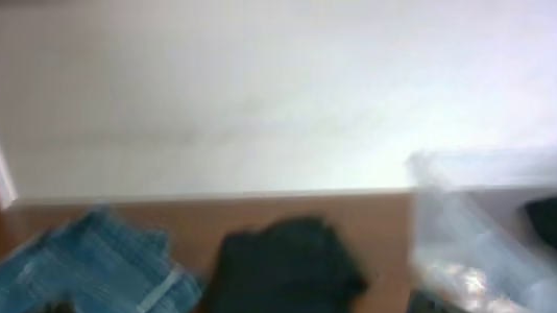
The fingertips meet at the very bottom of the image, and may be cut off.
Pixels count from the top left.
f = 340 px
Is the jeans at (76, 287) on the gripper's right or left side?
left
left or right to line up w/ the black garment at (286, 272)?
right
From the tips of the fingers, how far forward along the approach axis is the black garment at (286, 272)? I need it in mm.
251 millimeters
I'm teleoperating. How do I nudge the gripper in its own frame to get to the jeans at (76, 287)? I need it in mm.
left 183 millimeters; down 186 millimeters; forward 211 millimeters
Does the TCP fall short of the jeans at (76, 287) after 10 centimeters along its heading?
yes
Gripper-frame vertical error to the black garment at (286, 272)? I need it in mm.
down 198 millimeters
